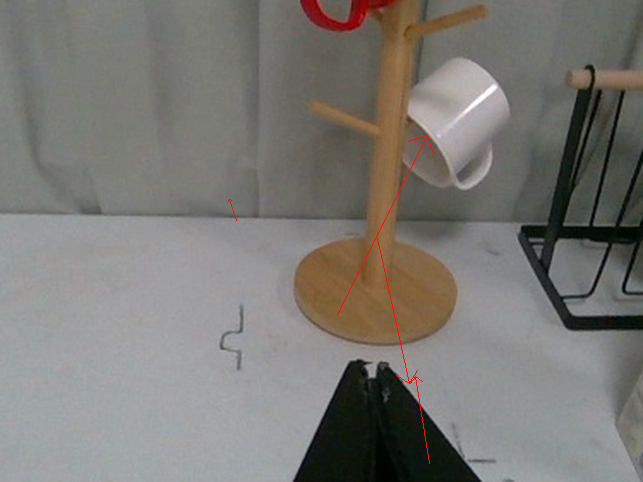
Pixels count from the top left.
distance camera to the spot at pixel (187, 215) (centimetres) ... 63.7
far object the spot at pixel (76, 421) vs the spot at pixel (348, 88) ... spot at pixel (348, 88)
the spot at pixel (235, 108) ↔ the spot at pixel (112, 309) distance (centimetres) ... 18.6
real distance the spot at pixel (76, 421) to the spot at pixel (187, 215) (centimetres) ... 25.5
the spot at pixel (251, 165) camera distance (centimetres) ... 58.9
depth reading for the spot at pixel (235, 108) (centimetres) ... 55.2
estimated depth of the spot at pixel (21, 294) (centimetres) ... 53.0
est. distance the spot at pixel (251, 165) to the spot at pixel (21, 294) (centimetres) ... 21.4
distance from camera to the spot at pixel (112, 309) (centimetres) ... 51.8
